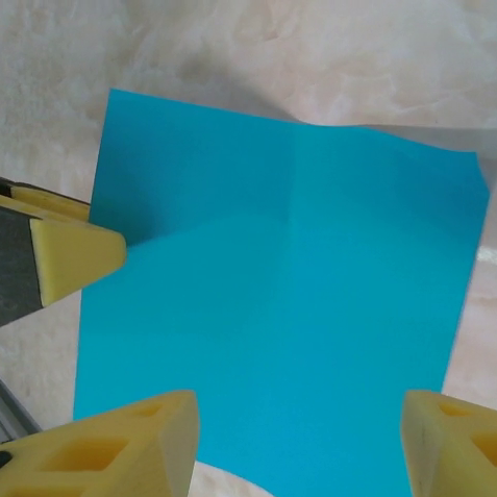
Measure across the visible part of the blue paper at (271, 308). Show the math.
Actual span ≈ 18.7 cm
Edges: (243, 477), (302, 124)
Apparent span = sqrt((302 - 243)^2 + (477 - 124)^2) = 358 px
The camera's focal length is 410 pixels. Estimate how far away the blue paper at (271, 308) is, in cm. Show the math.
Depth = focal length * actual span / apparent span = 410 * 18.7 / 358 = 21.4 cm
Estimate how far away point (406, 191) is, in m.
0.169
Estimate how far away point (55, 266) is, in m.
0.149
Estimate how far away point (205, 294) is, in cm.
20.0
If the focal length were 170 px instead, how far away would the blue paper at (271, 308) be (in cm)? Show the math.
Depth = focal length * actual span / apparent span = 170 * 18.7 / 358 = 8.9 cm
